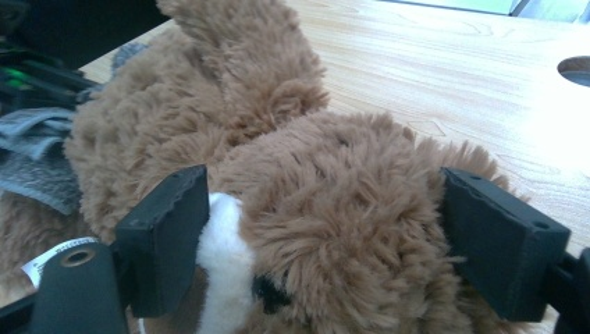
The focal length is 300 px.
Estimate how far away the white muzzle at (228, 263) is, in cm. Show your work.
Physical span ≈ 1.6 cm
Edges: (198, 263), (252, 263)
Apparent span = 252 - 198 = 54 px
Distance = focal length · physical span / apparent span = 300 · 1.6 / 54 = 8.9 cm
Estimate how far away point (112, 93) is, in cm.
17.6
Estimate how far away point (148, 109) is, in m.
0.167
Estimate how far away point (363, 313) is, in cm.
7.6
